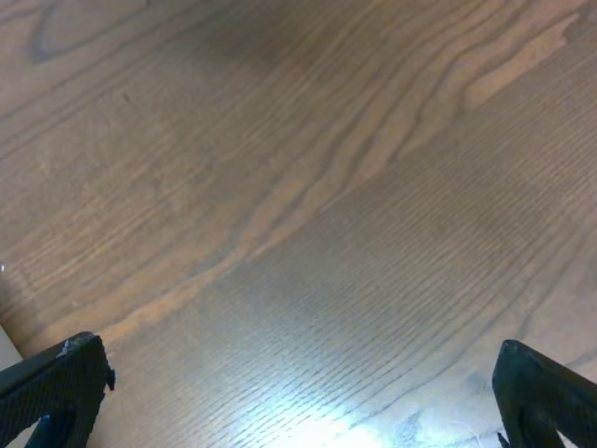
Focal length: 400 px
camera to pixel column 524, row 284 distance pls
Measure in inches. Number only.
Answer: 13.2
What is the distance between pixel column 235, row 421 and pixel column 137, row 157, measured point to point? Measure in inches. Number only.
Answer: 9.4
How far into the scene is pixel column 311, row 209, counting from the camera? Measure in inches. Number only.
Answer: 13.4
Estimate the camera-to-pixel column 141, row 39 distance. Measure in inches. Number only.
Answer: 13.7
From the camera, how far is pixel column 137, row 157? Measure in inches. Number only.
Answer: 13.6
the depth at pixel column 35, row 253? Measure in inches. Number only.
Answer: 13.7
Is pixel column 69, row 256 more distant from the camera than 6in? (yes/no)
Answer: yes
